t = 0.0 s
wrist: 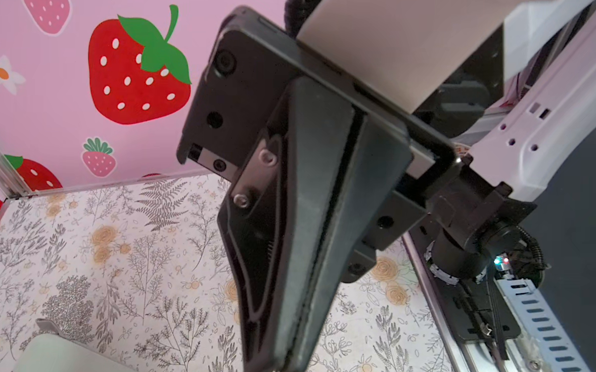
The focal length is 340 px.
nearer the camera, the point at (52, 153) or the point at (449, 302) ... the point at (449, 302)
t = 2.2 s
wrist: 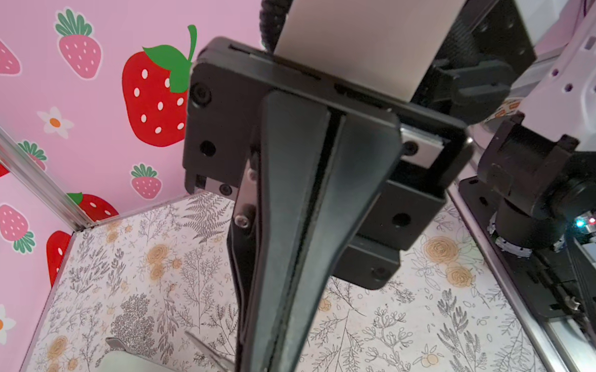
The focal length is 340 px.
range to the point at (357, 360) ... 0.39 m
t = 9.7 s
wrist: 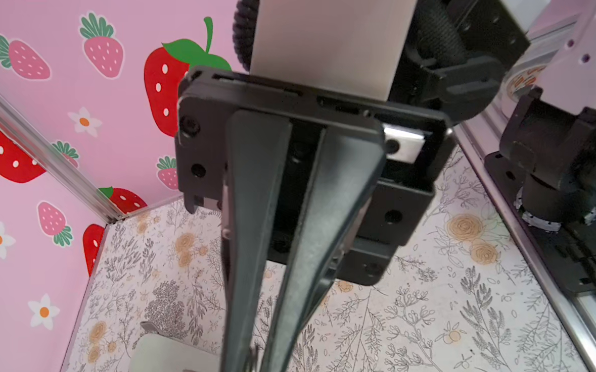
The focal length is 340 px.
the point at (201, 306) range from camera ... 0.51 m
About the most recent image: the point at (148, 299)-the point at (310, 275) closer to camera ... the point at (310, 275)
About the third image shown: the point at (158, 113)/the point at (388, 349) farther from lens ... the point at (158, 113)
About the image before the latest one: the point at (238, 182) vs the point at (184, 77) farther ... the point at (184, 77)
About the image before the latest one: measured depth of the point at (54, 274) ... 0.63 m
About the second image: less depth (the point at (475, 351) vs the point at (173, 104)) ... the point at (475, 351)
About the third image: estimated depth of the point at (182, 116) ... 0.12 m
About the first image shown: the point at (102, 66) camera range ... 0.55 m
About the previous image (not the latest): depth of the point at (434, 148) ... 0.13 m
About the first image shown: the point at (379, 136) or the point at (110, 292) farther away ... the point at (110, 292)
